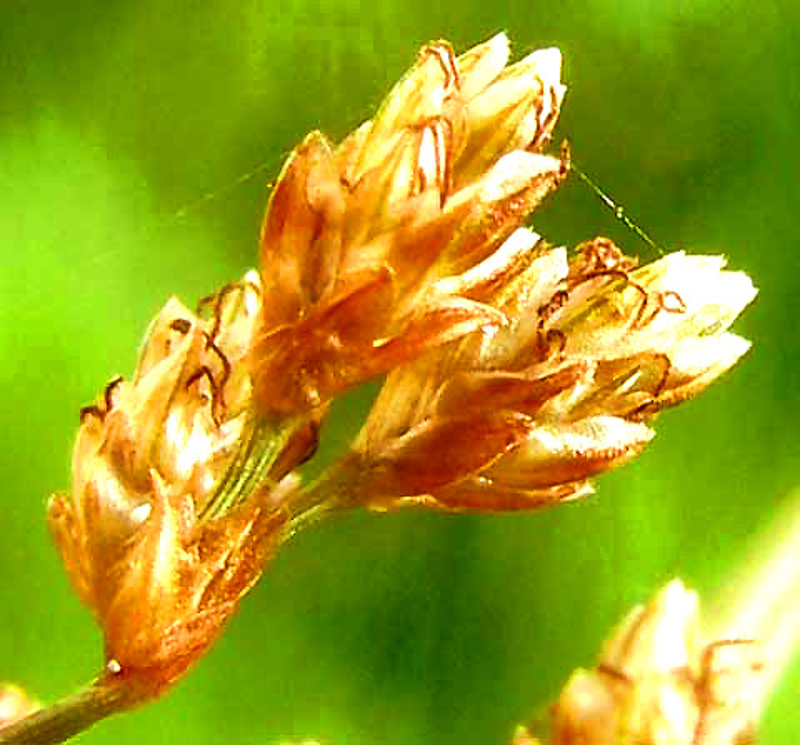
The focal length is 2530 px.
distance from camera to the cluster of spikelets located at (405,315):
3.9 centimetres
